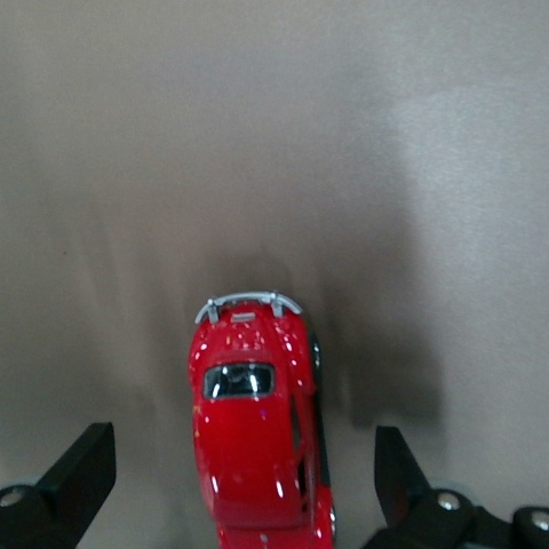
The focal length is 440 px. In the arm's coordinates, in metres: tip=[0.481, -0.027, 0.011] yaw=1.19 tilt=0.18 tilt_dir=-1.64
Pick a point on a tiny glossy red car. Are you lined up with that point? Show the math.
Tiny glossy red car: pixel (254, 353)
Where the gripper would land: (249, 437)
Error right in the picture ≈ 0.005 m
Error up in the picture ≈ 0.038 m
Picture right, in the arm's axes = (cos(yaw), sin(yaw)) = (cos(1.19), sin(1.19)) = (0.372, 0.928)
Picture up, in the arm's axes = (-sin(yaw), cos(yaw)) = (-0.928, 0.372)
Move = error right × picture right + error up × picture up = 0.005 × (0.372, 0.928) + 0.038 × (-0.928, 0.372) = (-0.033, 0.019) m
Goal = tip + move = (0.481, -0.027) + (-0.033, 0.019) = (0.448, -0.008) m
Distance to move = √((-0.033)² + 0.019²) = 0.038 m
Lined up (within 0.02 m)? 0.038 ≥ 0.02, so no
